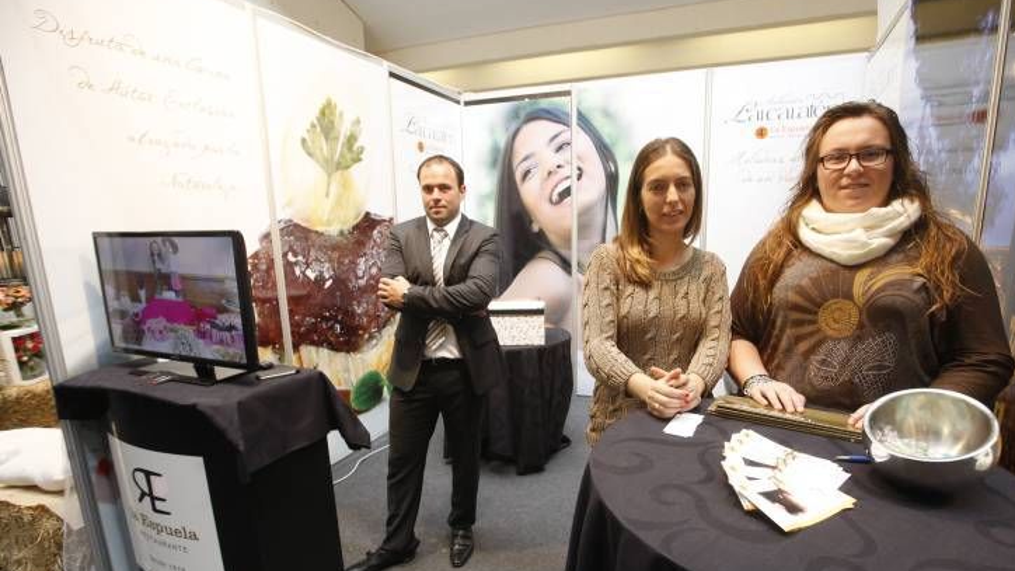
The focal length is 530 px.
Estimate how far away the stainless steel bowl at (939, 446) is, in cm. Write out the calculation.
Edges: (864, 438), (1000, 438)
Actual span ≈ 27.6 cm
Span in the image = 1000 - 864 = 136 px
Distance = focal length · actual span / span in the image = 530 · 27.6 / 136 = 107.6 cm
